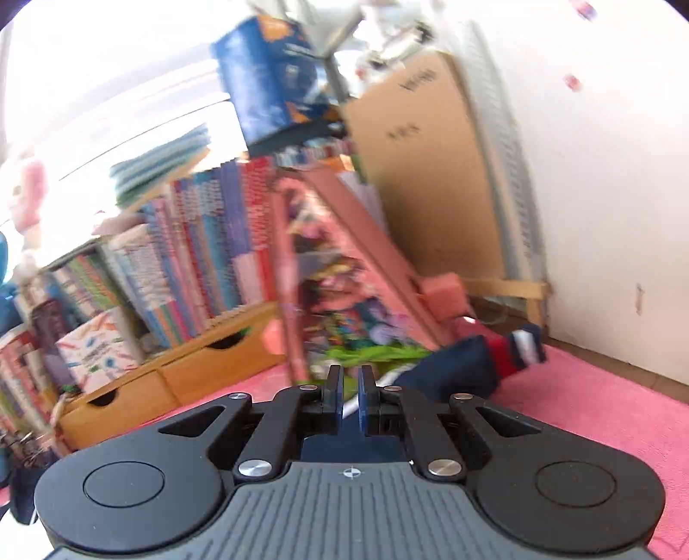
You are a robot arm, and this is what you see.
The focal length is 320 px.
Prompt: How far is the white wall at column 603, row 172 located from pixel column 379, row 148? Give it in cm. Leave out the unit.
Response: 26

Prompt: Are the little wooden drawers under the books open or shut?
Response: The wooden drawers look shut.

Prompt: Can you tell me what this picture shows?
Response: A gripper reaches over a pink-covered surface holding a dark rolled or bunched item, with a row of books on a wooden shelf with drawers, a pink-framed object and a brown cardboard panel behind it.

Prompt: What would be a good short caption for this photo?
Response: Gripper at a book-lined pink desk

